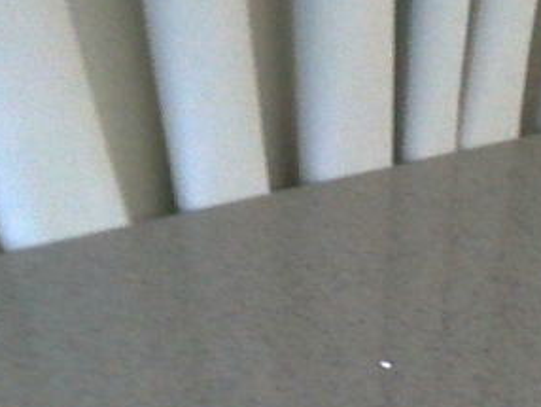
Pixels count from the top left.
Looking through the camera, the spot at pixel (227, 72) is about 52.6cm away.
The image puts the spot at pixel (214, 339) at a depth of 45.9cm.
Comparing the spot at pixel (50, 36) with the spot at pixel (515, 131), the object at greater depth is the spot at pixel (515, 131).
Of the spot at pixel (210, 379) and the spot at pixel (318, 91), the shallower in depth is the spot at pixel (210, 379).
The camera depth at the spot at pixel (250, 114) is 55.4cm.
